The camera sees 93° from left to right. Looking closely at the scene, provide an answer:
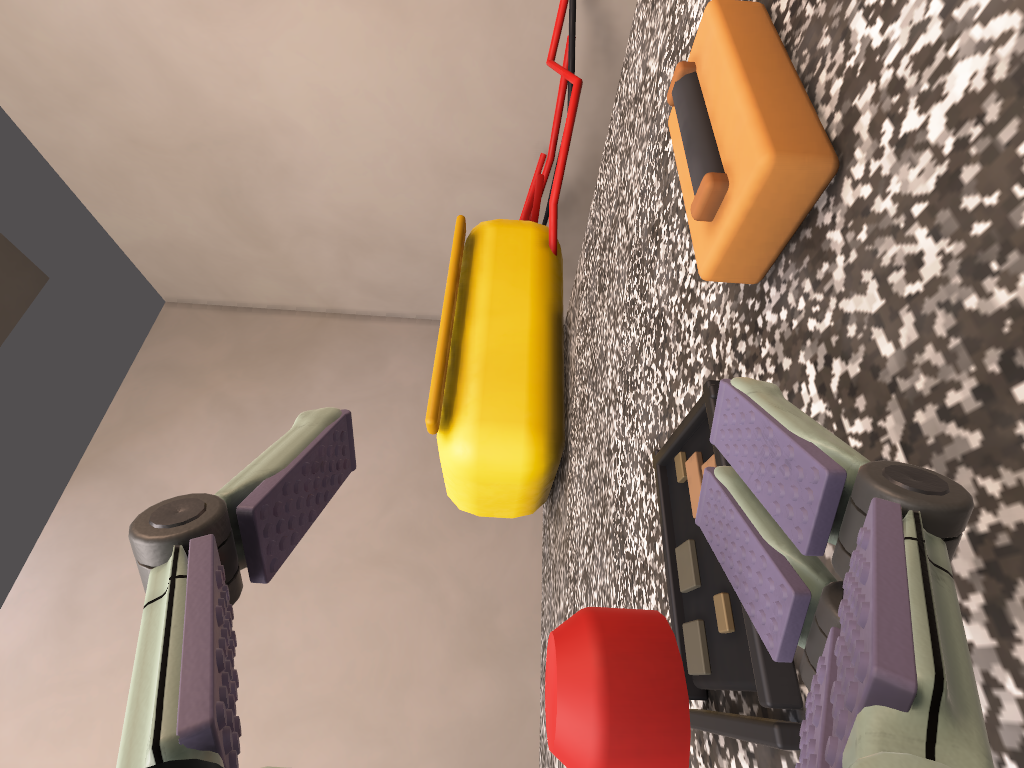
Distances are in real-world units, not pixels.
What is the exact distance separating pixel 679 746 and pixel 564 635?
0.098 feet

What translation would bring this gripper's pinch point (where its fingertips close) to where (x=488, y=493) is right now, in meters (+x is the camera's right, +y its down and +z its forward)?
(-0.046, 0.177, 0.752)

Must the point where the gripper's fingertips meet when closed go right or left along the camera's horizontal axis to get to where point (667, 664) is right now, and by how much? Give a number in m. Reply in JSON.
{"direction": "right", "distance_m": 0.029}

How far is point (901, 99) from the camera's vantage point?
0.15 m

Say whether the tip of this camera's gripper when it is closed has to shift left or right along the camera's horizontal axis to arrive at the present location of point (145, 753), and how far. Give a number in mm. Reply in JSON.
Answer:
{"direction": "left", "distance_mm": 44}

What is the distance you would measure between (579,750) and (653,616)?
32 mm

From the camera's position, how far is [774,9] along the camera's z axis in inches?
9.14

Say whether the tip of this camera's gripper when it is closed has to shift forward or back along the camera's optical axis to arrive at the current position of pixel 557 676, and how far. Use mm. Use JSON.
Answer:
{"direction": "back", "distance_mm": 23}

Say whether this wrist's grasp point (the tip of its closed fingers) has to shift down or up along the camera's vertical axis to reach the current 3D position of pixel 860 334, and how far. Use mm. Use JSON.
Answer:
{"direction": "up", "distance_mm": 37}

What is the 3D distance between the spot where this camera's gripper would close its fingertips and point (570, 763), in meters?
0.07

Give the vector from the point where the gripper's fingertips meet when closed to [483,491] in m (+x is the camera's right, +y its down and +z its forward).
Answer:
(-0.055, 0.171, 0.744)

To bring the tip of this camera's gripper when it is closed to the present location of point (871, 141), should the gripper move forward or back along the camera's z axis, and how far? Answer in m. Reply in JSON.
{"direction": "forward", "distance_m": 0.034}

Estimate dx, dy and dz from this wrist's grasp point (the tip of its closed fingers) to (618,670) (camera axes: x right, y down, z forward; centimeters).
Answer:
(1.8, 3.9, -2.7)

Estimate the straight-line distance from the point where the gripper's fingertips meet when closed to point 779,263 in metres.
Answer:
0.16

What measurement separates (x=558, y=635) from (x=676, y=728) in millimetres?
29

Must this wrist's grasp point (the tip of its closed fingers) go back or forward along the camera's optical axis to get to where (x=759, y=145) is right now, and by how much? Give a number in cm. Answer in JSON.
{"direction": "forward", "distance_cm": 5.0}

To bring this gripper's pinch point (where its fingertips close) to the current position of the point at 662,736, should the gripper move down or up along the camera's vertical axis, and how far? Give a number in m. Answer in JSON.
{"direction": "down", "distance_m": 0.050}

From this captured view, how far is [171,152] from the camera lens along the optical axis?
1570 mm

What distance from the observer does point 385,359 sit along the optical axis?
2.12 meters

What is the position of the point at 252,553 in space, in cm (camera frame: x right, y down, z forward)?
(-5.0, 3.3, 9.5)
